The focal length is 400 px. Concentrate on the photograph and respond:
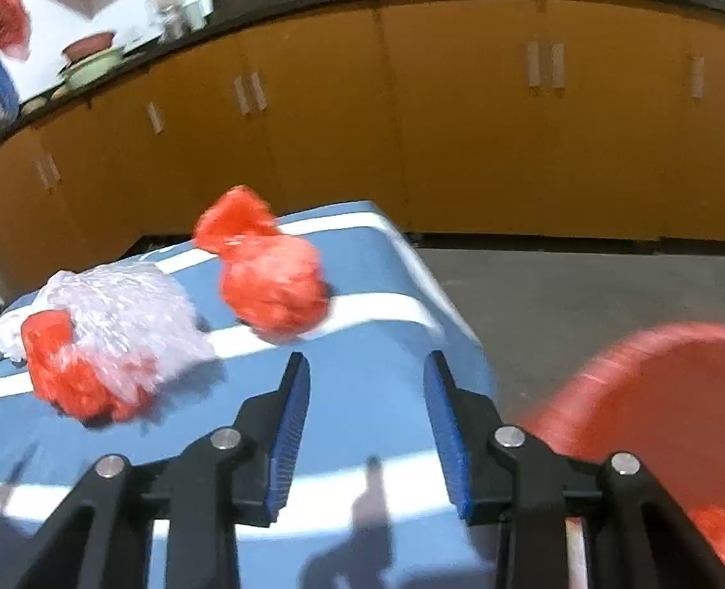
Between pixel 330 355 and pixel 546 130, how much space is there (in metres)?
0.84

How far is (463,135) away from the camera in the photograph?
88.8 centimetres

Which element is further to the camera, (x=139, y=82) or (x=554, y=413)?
(x=139, y=82)

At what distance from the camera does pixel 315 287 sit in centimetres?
25.2

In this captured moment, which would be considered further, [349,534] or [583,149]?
[583,149]

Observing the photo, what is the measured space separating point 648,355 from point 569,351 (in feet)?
2.21

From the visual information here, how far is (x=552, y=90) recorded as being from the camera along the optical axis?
29.16 inches

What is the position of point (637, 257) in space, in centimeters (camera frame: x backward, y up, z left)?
(-95.6, 9.6, -81.0)

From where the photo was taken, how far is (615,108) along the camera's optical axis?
0.71 meters

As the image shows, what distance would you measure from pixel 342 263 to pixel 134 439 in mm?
210

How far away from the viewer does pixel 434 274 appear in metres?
1.09

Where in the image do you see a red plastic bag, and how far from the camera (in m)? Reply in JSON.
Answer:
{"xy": [74, 376], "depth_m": 0.204}

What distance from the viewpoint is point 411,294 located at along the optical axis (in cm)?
30.0

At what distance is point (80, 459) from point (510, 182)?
1.01m

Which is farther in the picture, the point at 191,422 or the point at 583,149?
the point at 583,149

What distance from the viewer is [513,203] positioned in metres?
0.97

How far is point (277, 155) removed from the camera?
3.508 feet

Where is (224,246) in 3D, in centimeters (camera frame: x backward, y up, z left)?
(-26.2, 3.2, 9.6)
